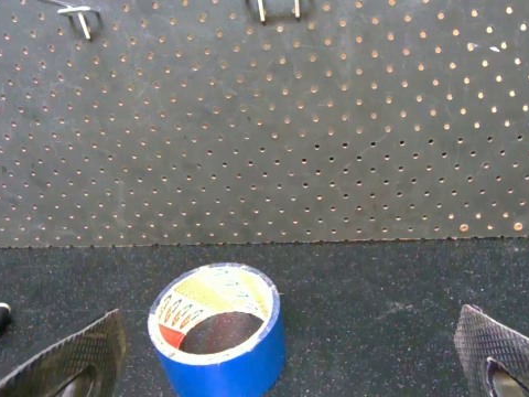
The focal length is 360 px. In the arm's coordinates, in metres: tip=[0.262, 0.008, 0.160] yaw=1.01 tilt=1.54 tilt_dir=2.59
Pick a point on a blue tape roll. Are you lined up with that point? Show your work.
Blue tape roll: at (233, 373)
Spot straight below the gripper: below the image
Error right in the image ≈ -0.046 m
Error up in the image ≈ 0.063 m
Image right, in the arm's axes = (cos(yaw), sin(yaw)) = (cos(1.01), sin(1.01)) = (0.532, 0.847)
Image up, in the arm's axes = (-sin(yaw), cos(yaw)) = (-0.847, 0.532)
Move = error right · image right + error up · image up = -0.046 · (0.532, 0.847) + 0.063 · (-0.847, 0.532) = (-0.078, -0.005) m
Goal = tip + move = (0.262, 0.008) + (-0.078, -0.005) = (0.184, 0.003) m
Distance to move = √((-0.078)² + (-0.005)²) = 0.078 m
Lined up (within 0.02 m)? 0.078 ≥ 0.02, so no
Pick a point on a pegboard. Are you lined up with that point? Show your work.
Pegboard: at (389, 119)
Spot straight below the gripper: below the image
Error right in the image ≈ 0.079 m
Error up in the image ≈ 0.241 m
Image right, in the arm's axes = (cos(yaw), sin(yaw)) = (cos(1.01), sin(1.01)) = (0.532, 0.847)
Image up, in the arm's axes = (-sin(yaw), cos(yaw)) = (-0.847, 0.532)
Move = error right · image right + error up · image up = 0.079 · (0.532, 0.847) + 0.241 · (-0.847, 0.532) = (-0.162, 0.195) m
Goal = tip + move = (0.262, 0.008) + (-0.162, 0.195) = (0.100, 0.203) m
Distance to move = √((-0.162)² + 0.195²) = 0.254 m
Lined up (within 0.02 m)? 0.254 ≥ 0.02, so no
